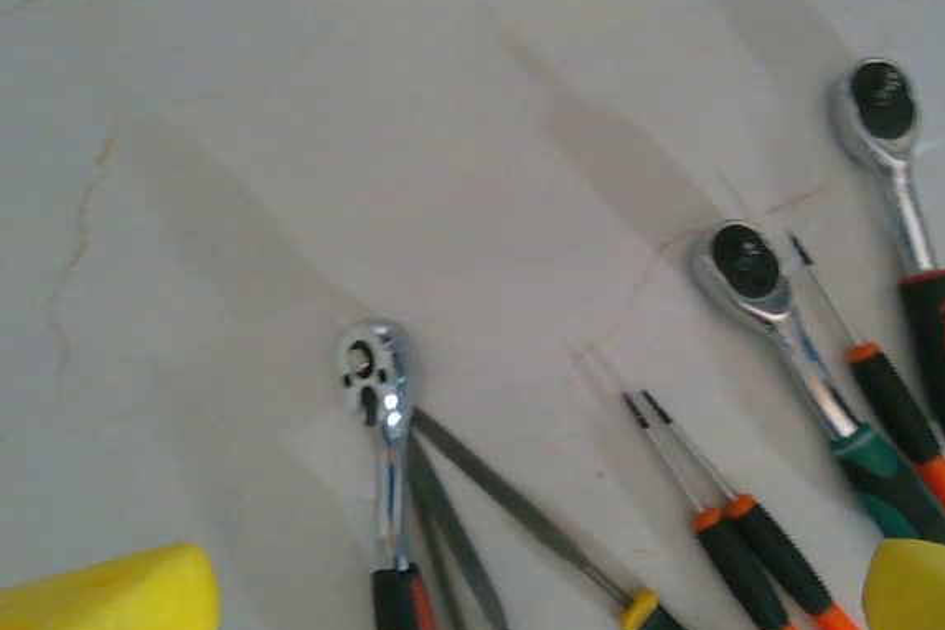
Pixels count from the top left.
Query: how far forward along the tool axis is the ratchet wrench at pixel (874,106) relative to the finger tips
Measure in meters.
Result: Around 0.183 m
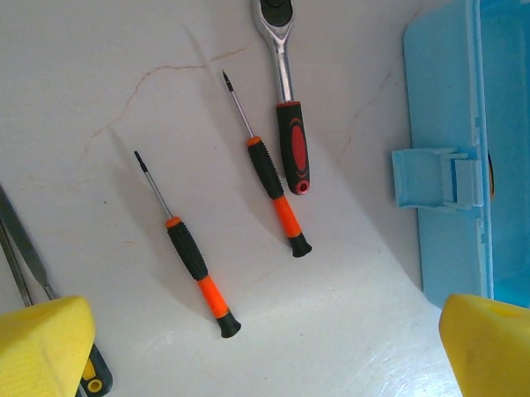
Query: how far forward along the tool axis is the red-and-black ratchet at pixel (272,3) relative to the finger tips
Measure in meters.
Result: Around 0.190 m
